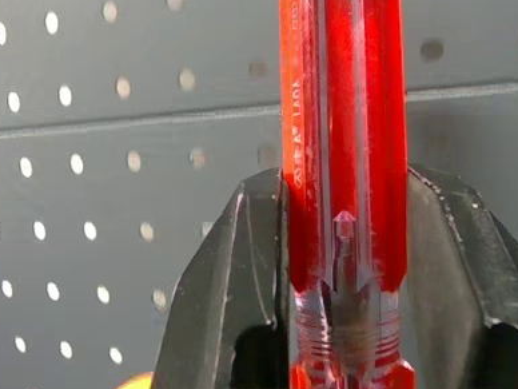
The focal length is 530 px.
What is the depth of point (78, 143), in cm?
17.4
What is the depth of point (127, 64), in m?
0.16
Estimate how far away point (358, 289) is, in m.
0.09
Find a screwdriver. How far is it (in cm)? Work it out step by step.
Pixel: (341, 16)
Edges: (288, 188), (407, 183)
Apparent size = sqrt((407 - 288)**2 + (188 - 183)**2) = 119 px
Real size ~ 2.1 cm
Depth = focal length * real size / apparent size = 530 * 2.1 / 119 = 9.4 cm
